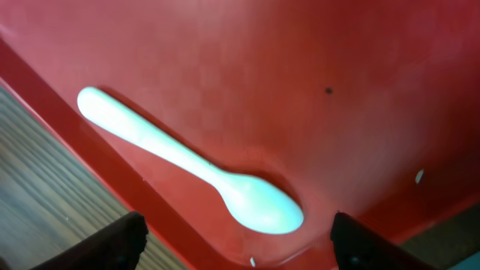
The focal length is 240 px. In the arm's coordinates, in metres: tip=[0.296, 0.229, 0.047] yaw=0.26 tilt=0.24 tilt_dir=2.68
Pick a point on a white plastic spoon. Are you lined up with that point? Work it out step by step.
White plastic spoon: pixel (187, 169)
Going straight down, the gripper lands at: (254, 167)
Error right in the picture: about -0.043 m
Error up in the picture: about -0.005 m
Picture right, in the arm's axes = (cos(yaw), sin(yaw)) = (cos(0.26), sin(0.26)) = (0.966, 0.257)
Picture up, in the arm's axes = (-sin(yaw), cos(yaw)) = (-0.257, 0.966)
Move = error right * picture right + error up * picture up = -0.043 * (0.966, 0.257) + (-0.005) * (-0.257, 0.966) = (-0.040, -0.016) m
New position = tip + move = (0.296, 0.229) + (-0.040, -0.016) = (0.256, 0.213) m
Length of the move = sqrt((-0.040)^2 + (-0.016)^2) = 0.043 m
Lined up (within 0.02 m)? 0.043 >= 0.02, so no
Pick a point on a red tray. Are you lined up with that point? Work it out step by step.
Red tray: pixel (315, 67)
Going straight down, the gripper lands at: (254, 167)
Error right in the picture: about 0.031 m
Error up in the picture: about 0.058 m
Picture right, in the arm's axes = (cos(yaw), sin(yaw)) = (cos(0.26), sin(0.26)) = (0.966, 0.257)
Picture up, in the arm's axes = (-sin(yaw), cos(yaw)) = (-0.257, 0.966)
Move = error right * picture right + error up * picture up = 0.031 * (0.966, 0.257) + 0.058 * (-0.257, 0.966) = (0.015, 0.064) m
New position = tip + move = (0.296, 0.229) + (0.015, 0.064) = (0.311, 0.293) m
Length of the move = sqrt(0.015^2 + 0.064^2) = 0.066 m
Lined up (within 0.02 m)? 0.066 >= 0.02, so no
